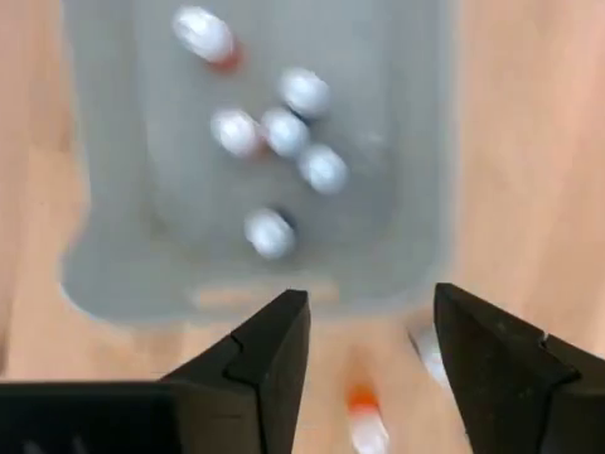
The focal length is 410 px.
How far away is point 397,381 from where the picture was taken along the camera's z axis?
231 mm

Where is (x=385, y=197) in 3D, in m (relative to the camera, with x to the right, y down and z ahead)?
(0.044, -0.016, 0.214)

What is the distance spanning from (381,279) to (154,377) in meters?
0.14

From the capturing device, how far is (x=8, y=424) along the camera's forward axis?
0.04 m

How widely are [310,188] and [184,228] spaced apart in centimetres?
6.9

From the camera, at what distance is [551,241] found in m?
0.22

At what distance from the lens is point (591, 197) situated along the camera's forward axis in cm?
21.2

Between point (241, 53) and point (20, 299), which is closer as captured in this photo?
point (241, 53)

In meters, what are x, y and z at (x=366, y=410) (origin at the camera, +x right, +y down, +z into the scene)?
(0.035, 0.102, 0.223)

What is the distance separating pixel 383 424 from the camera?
0.773 ft

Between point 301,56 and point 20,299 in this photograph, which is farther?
point 20,299

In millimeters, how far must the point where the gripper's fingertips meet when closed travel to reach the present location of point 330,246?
111

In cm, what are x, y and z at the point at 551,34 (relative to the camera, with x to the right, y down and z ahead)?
(12.8, -9.9, 20.0)

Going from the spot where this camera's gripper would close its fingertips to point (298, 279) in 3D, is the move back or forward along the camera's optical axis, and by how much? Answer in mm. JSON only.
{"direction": "forward", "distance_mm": 114}

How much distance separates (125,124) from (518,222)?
8.37 inches

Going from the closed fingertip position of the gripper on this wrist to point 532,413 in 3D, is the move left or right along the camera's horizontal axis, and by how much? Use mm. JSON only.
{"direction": "right", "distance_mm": 17}

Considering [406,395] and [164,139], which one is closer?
[164,139]

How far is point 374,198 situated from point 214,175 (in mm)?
84

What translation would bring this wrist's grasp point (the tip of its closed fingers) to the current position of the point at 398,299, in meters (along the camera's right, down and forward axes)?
(0.035, 0.021, 0.115)

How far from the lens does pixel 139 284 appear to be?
225 millimetres

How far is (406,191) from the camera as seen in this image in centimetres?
21.3

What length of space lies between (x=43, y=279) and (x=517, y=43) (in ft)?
0.91

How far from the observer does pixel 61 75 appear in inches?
8.19

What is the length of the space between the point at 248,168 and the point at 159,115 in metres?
0.05

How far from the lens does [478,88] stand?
8.07 inches
